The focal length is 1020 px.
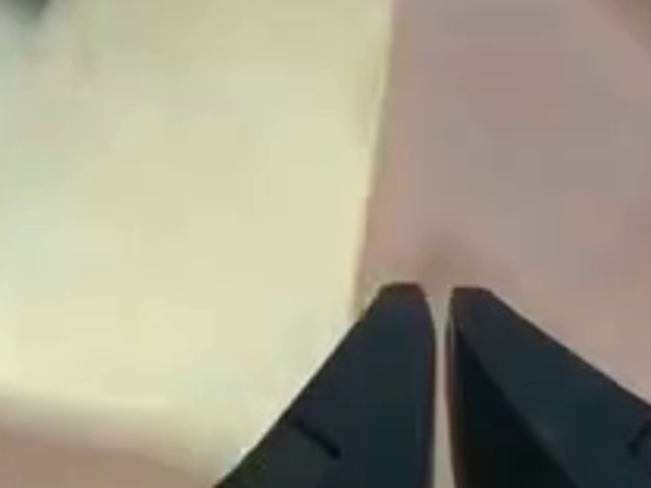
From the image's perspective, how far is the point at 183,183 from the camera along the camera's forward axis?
167 mm

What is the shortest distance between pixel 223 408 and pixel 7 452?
1.61 inches

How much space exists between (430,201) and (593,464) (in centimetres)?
9.4

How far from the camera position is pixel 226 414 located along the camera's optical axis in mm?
175

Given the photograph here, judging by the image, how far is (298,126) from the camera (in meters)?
0.162

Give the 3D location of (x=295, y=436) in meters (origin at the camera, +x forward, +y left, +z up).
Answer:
(0.072, 0.002, -0.013)

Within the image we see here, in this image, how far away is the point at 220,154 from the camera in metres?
0.165

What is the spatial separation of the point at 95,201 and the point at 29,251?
1.5cm

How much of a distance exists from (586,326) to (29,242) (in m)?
0.093

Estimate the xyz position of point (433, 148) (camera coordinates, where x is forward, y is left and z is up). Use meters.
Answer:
(0.159, -0.017, 0.015)

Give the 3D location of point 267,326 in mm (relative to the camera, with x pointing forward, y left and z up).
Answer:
(170, 9, -13)

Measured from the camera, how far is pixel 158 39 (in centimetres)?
16.3

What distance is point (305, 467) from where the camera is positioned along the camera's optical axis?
0.223 feet

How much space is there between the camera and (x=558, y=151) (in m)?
0.155

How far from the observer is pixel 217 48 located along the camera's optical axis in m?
0.162

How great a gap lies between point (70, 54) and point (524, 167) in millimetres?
75

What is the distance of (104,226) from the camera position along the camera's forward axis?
0.563ft

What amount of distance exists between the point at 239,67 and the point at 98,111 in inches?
0.97
